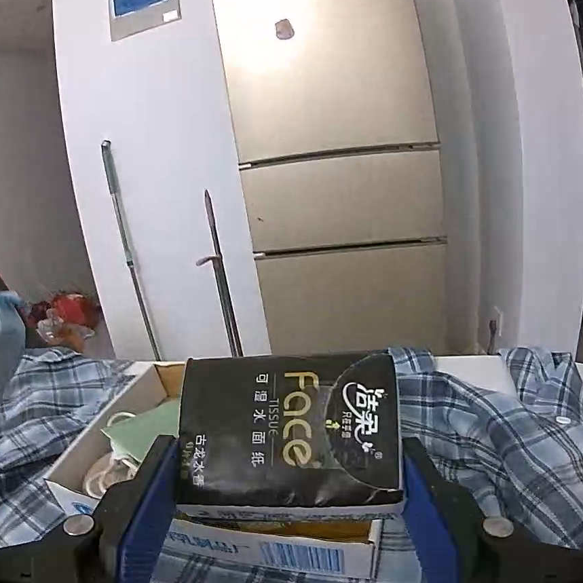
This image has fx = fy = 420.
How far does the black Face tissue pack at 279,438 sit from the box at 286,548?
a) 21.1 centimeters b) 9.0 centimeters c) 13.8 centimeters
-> c) 13.8 centimeters
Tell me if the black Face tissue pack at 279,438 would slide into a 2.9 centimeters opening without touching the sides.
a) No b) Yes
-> a) No
